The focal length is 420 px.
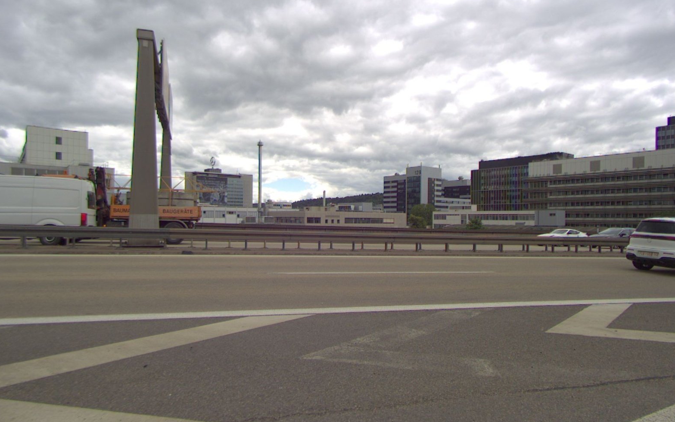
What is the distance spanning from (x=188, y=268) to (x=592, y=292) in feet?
28.4

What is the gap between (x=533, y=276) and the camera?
1087 centimetres

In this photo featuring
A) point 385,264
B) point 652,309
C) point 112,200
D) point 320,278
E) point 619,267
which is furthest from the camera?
point 112,200

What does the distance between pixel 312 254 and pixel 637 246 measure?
369 inches

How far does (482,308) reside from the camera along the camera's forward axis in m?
6.97

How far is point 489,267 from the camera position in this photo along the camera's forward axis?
12.0m

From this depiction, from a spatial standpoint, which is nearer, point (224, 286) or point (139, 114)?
point (224, 286)

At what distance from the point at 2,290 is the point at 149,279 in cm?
237

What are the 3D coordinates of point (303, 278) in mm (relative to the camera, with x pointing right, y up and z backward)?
(-738, -1394, -9021)

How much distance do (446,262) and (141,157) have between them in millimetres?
10408

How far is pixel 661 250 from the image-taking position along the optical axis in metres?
12.5

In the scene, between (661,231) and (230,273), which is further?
(661,231)

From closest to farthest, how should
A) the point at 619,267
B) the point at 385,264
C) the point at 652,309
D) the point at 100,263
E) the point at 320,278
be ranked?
the point at 652,309
the point at 320,278
the point at 100,263
the point at 385,264
the point at 619,267

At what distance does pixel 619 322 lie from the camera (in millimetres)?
6453

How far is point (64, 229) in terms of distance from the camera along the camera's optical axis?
40.2 feet

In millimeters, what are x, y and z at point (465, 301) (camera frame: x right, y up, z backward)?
(2175, -1493, -7372)

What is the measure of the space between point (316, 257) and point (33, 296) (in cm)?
752

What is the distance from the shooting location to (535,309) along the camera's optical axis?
7.05 metres

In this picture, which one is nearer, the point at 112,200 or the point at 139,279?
the point at 139,279

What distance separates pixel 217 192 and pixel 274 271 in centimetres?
1373

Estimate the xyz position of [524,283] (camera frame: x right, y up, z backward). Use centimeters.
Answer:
(405, -153, -951)

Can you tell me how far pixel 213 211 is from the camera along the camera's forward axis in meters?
20.9

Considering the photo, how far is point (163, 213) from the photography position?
1993cm
